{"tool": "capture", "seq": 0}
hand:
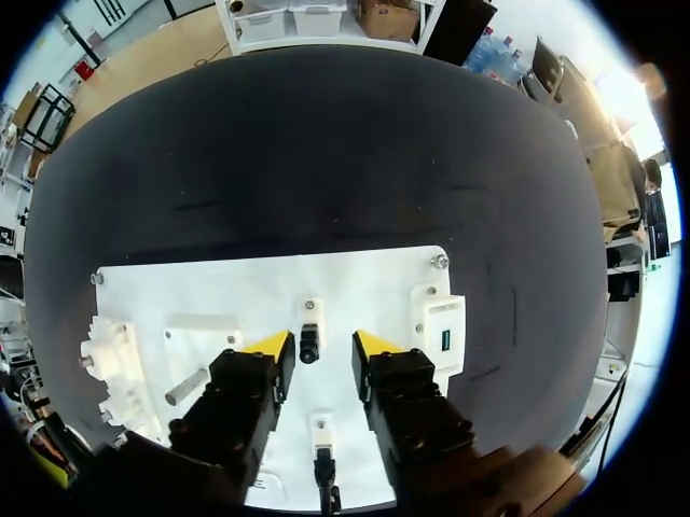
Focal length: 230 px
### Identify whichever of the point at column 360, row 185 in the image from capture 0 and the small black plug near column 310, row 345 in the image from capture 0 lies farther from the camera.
point at column 360, row 185 in the image from capture 0

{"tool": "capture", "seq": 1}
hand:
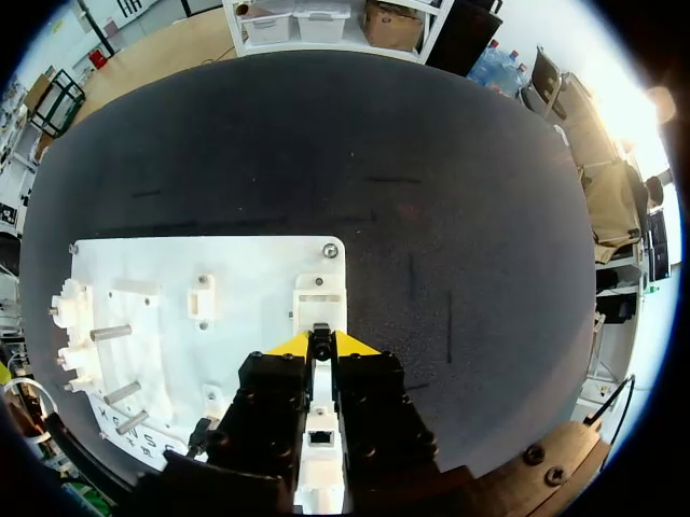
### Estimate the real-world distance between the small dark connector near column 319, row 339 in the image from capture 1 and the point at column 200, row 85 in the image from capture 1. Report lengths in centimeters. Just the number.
27.0

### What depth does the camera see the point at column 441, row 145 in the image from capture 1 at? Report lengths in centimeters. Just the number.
17.0

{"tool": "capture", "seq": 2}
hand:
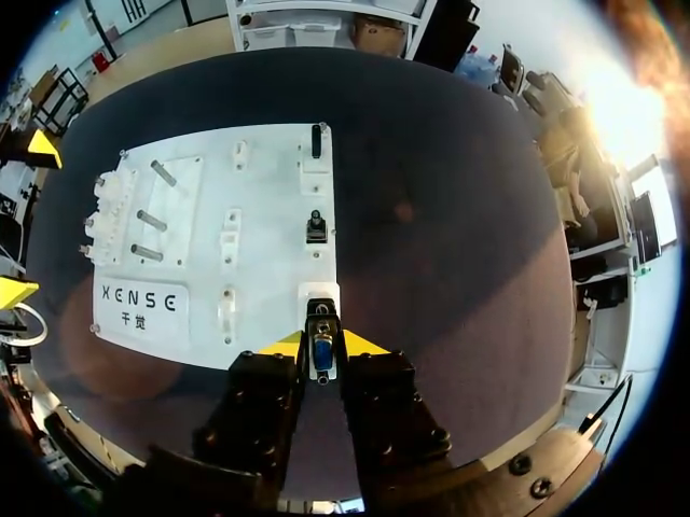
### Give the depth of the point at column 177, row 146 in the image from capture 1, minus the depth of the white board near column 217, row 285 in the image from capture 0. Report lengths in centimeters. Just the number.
2.5

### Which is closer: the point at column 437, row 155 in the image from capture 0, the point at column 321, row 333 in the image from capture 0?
point at column 321, row 333 in the image from capture 0

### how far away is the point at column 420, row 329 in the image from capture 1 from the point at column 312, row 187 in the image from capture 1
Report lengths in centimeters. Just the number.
12.5

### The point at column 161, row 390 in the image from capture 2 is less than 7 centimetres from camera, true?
Nope

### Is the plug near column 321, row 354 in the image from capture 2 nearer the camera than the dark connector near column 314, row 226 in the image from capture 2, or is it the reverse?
plug

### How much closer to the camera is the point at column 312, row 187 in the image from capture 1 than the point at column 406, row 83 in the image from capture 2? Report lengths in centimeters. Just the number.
11.7

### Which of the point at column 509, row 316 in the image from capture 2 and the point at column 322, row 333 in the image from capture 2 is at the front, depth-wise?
point at column 322, row 333 in the image from capture 2

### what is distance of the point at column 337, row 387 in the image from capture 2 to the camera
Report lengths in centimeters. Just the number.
17.8

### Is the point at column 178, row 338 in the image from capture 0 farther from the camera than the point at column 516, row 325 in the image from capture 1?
Nope

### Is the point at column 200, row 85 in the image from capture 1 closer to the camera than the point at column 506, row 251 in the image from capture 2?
Yep

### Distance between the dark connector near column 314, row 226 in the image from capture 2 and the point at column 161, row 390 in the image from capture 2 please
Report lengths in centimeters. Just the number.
23.5

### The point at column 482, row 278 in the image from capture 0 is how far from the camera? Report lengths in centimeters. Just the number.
14.4

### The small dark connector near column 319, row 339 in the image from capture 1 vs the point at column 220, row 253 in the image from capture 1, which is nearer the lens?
small dark connector near column 319, row 339 in the image from capture 1

